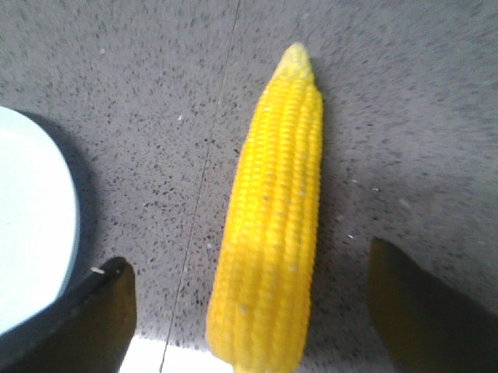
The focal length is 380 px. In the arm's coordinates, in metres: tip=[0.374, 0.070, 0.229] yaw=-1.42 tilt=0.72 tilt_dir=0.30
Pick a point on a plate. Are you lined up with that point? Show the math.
Plate: at (39, 201)
Going straight down, the gripper lands at: (274, 293)
Offset right in the picture ≈ -0.152 m
Offset up in the picture ≈ 0.064 m
Picture right, in the arm's axes = (cos(yaw), sin(yaw)) = (cos(-1.42), sin(-1.42)) = (0.150, -0.989)
Picture up, in the arm's axes = (-sin(yaw), cos(yaw)) = (0.989, 0.150)
Move = offset right × picture right + offset up × picture up = -0.152 × (0.150, -0.989) + 0.064 × (0.989, 0.150) = (0.040, 0.160) m
Target = tip + move = (0.374, 0.070) + (0.040, 0.160) = (0.414, 0.230) m
Length of the move = √(0.040² + 0.160²) = 0.165 m
Lined up (within 0.02 m)? 0.165 ≥ 0.02, so no
